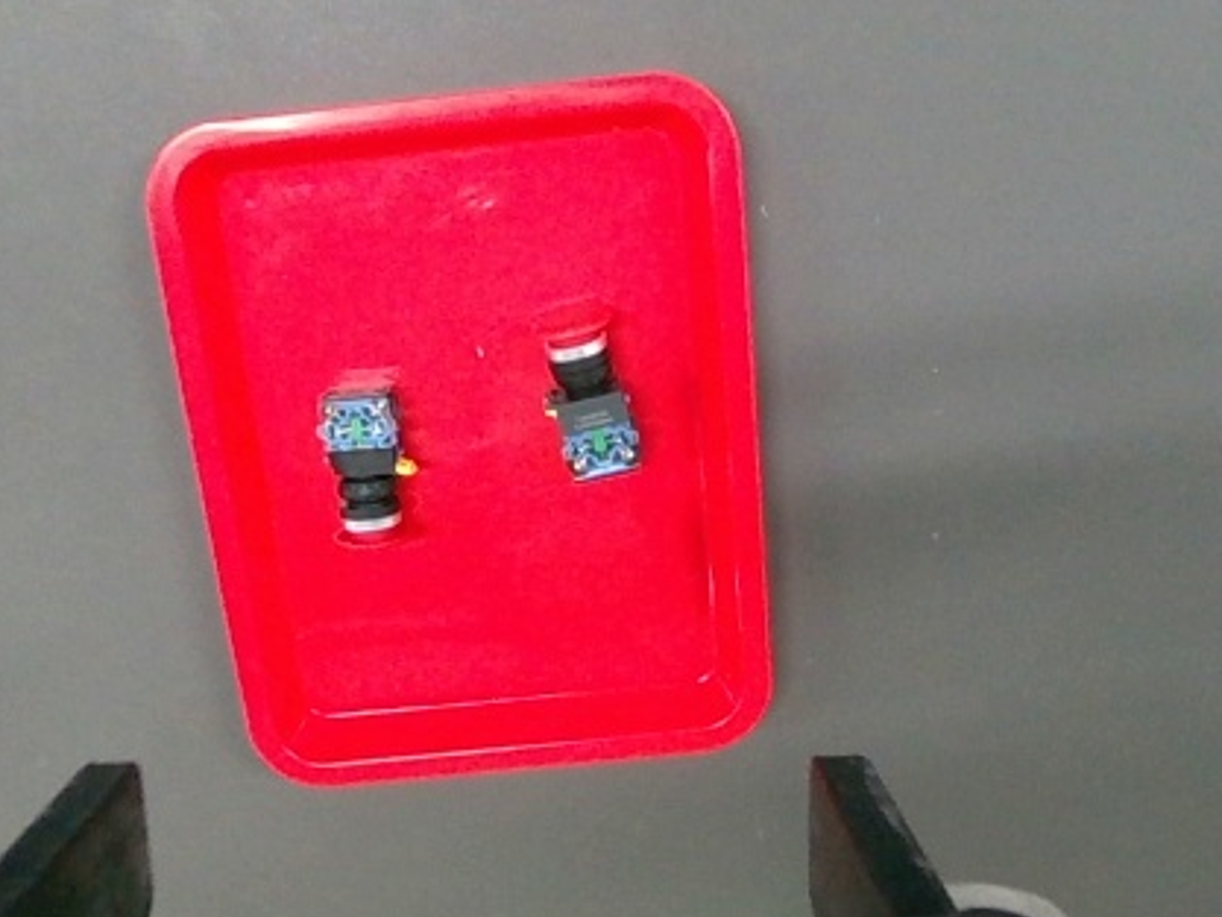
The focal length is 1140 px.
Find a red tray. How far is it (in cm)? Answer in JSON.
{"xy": [540, 619], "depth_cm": 58.6}
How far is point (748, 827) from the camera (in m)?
0.62
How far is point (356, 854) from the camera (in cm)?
62.3
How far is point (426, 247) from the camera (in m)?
0.54
